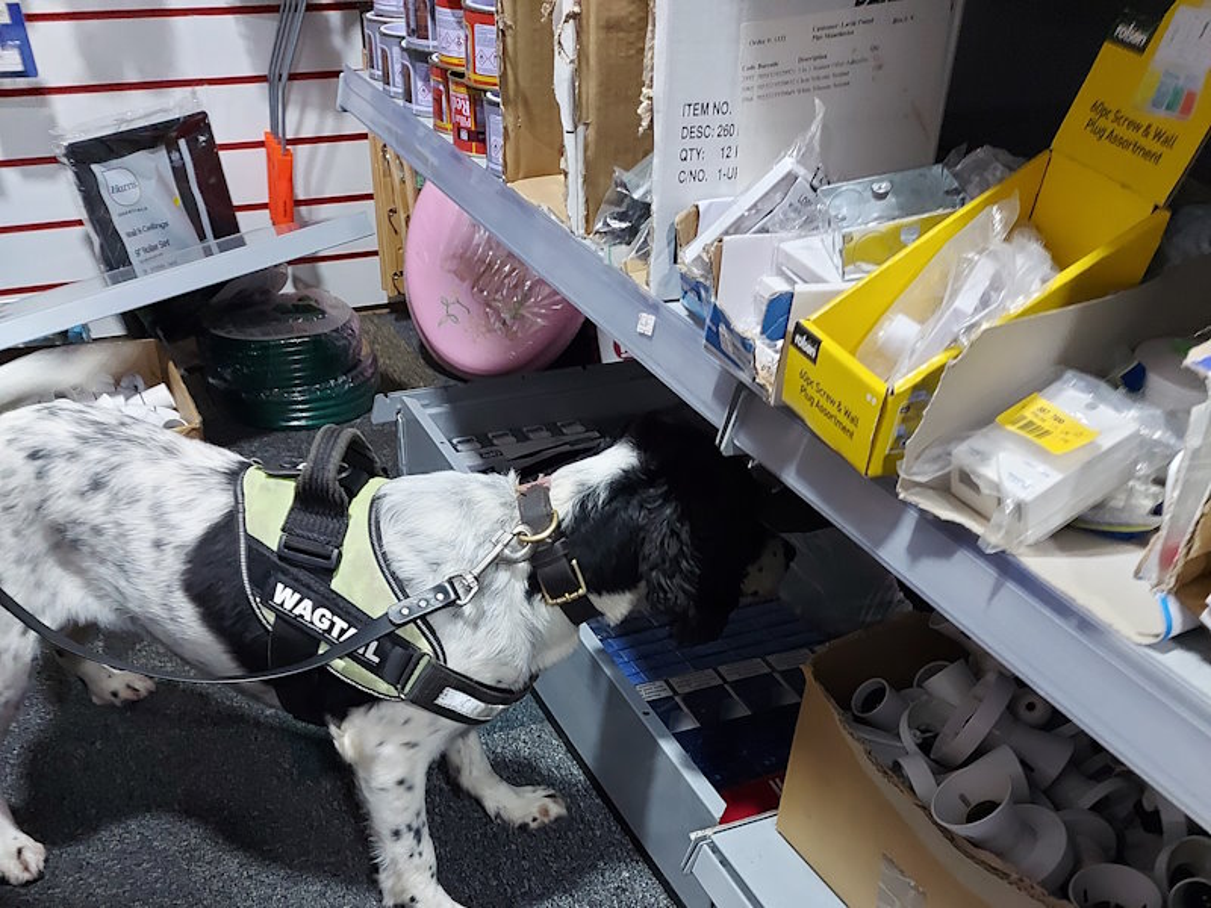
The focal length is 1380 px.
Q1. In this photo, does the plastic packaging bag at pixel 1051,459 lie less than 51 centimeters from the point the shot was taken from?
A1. no

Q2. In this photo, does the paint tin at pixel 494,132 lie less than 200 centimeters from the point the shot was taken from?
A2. yes

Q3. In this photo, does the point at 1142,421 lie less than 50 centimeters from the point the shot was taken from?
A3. no

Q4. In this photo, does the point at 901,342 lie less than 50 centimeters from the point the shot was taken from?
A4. no

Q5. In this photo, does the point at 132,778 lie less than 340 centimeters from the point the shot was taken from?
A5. yes

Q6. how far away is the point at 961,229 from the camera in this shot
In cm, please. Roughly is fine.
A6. 101 centimeters

